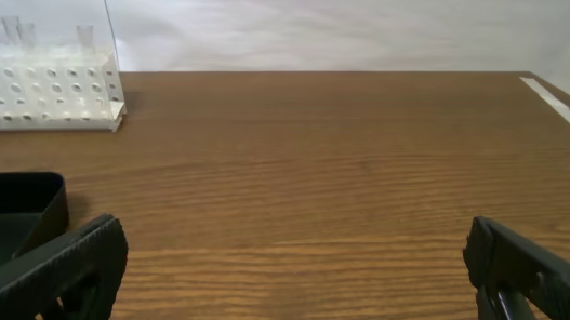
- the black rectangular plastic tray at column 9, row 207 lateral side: Left.
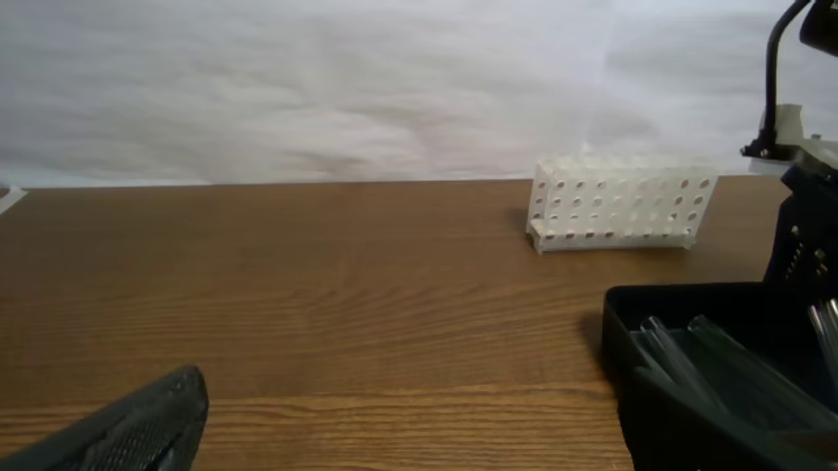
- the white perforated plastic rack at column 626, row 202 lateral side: Right.
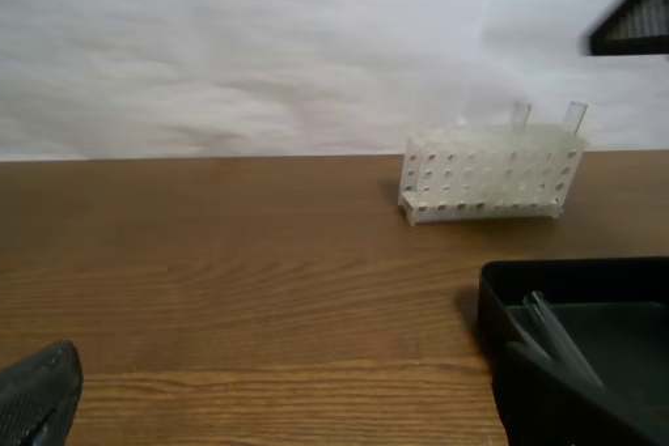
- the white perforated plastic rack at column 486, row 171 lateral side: Right.
